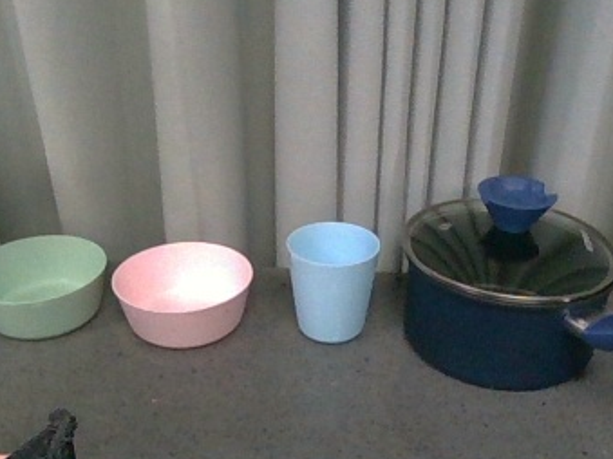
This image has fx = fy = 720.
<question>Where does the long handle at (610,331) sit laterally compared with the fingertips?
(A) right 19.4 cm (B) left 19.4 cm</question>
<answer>(A) right 19.4 cm</answer>
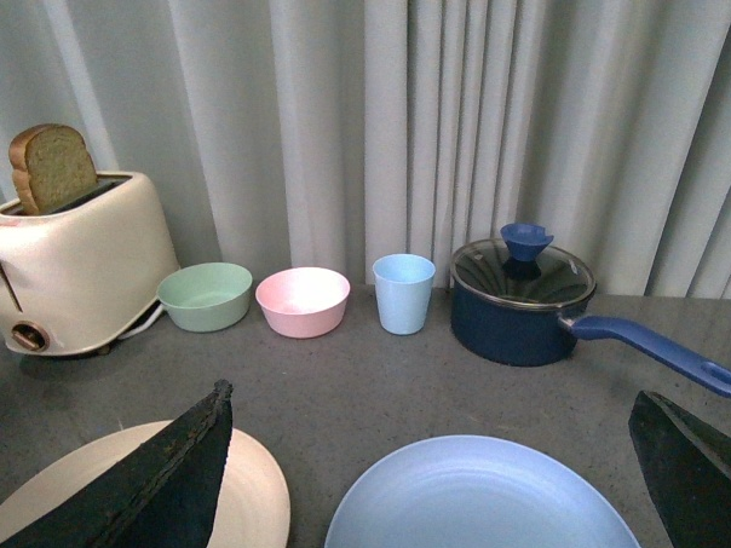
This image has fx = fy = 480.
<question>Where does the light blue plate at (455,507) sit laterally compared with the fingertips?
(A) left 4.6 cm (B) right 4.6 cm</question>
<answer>(B) right 4.6 cm</answer>
